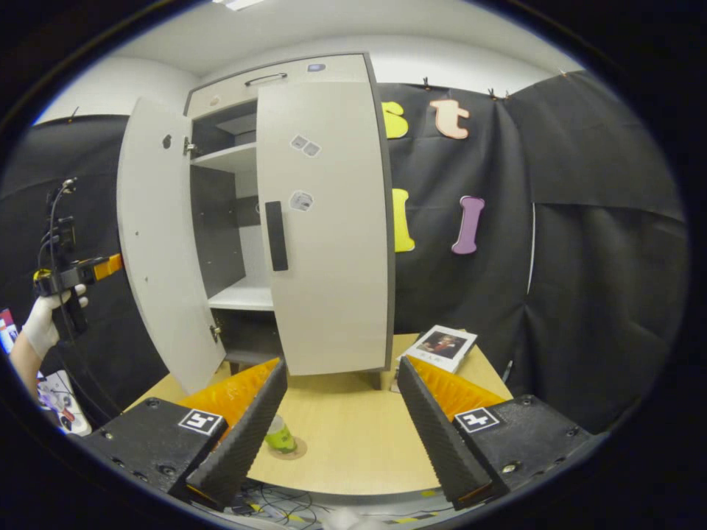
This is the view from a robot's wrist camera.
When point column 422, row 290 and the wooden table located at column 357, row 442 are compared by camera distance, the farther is point column 422, row 290.
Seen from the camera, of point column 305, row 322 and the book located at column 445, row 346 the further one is the book located at column 445, row 346.
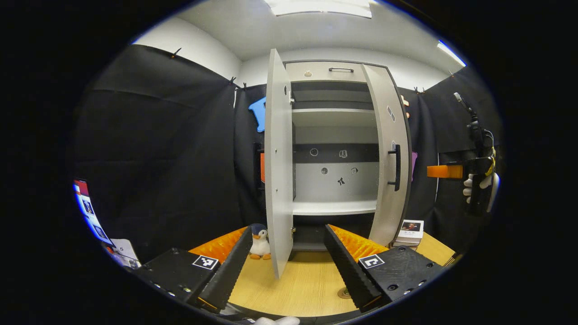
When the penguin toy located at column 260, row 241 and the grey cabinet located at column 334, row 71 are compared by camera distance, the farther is the penguin toy.
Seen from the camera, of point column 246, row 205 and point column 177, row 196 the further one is point column 246, row 205.
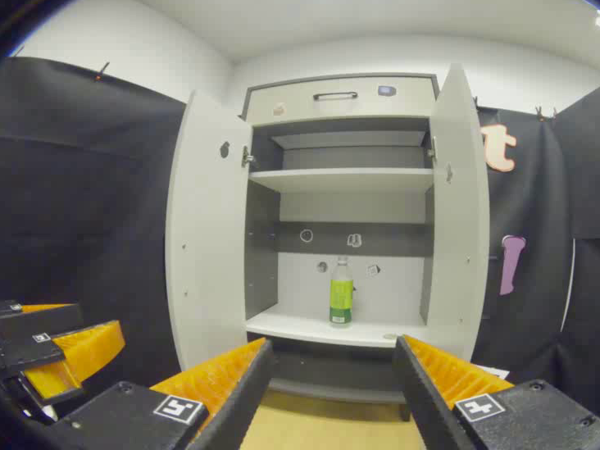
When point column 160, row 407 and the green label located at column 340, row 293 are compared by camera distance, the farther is the green label located at column 340, row 293.
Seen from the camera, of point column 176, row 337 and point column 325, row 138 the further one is point column 325, row 138.
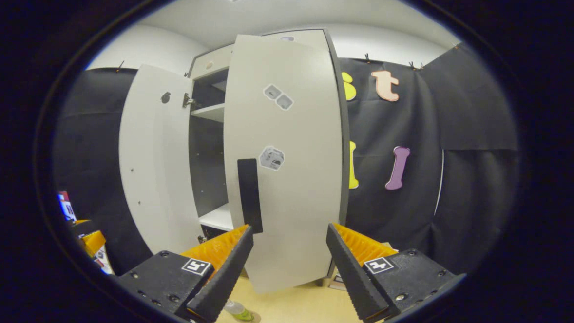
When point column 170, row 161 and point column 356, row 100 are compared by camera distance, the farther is point column 356, row 100.
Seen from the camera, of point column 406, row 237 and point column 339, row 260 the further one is point column 406, row 237.
